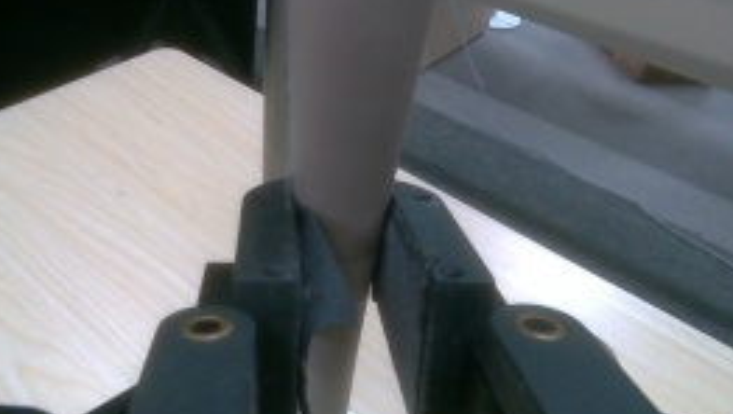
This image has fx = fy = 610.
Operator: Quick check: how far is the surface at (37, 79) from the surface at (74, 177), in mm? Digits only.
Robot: 462
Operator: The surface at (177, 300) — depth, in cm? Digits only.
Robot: 42.8
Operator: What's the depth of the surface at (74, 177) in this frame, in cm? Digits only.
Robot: 50.8
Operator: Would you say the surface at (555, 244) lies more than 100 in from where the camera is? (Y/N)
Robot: N
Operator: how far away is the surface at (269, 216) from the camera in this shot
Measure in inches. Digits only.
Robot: 3.6
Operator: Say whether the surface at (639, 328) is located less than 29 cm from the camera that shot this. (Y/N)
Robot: N
